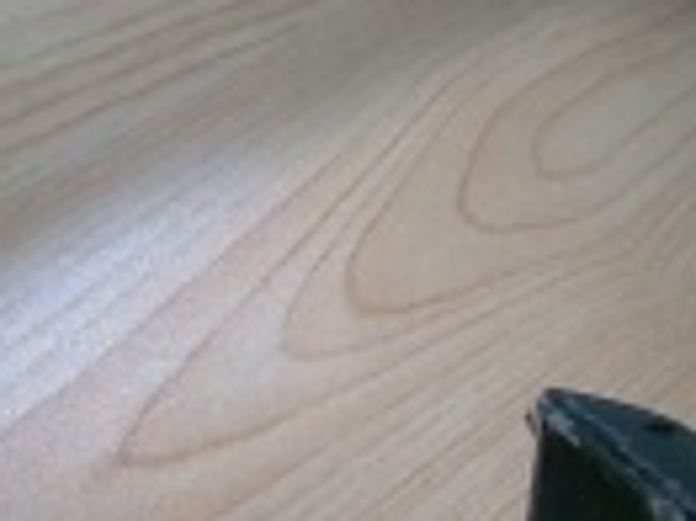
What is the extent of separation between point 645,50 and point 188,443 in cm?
13.7

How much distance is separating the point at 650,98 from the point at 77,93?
0.113 m

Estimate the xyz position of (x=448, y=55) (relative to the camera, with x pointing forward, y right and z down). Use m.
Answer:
(0.215, 0.016, -0.035)

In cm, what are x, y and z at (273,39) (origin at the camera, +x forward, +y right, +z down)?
(19.7, -1.3, -3.6)

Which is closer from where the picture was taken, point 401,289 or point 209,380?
point 209,380

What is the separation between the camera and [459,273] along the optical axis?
0.605 ft

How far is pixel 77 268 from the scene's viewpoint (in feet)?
0.503

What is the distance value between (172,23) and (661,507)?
0.129 meters

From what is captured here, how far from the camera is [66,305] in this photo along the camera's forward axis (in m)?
0.149

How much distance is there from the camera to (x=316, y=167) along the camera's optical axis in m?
0.185

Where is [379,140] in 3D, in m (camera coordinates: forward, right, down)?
(0.194, 0.004, -0.019)

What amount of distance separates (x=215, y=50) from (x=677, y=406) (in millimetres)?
91

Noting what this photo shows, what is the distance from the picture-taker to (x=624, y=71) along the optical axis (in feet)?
0.769

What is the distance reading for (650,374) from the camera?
190 mm

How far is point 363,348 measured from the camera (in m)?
0.167

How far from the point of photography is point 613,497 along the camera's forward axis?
3.49 inches

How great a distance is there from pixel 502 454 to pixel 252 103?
66 mm

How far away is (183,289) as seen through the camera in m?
0.159

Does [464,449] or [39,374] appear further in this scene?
[464,449]

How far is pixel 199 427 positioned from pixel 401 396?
0.105ft
